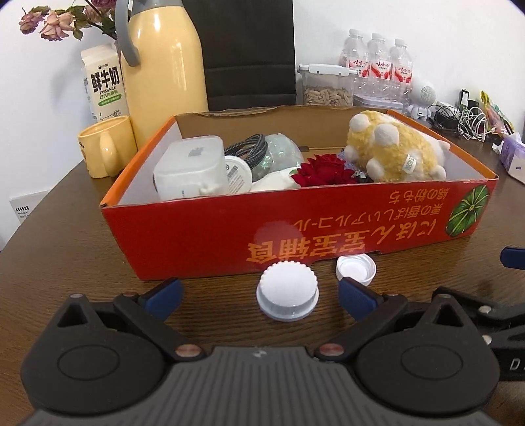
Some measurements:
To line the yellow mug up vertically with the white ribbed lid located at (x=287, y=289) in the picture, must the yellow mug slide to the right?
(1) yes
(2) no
(1)
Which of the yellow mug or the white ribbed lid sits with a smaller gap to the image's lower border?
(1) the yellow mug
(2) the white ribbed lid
(2)
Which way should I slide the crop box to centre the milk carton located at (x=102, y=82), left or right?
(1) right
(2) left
(2)
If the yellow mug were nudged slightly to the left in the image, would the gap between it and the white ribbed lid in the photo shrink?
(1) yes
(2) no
(2)
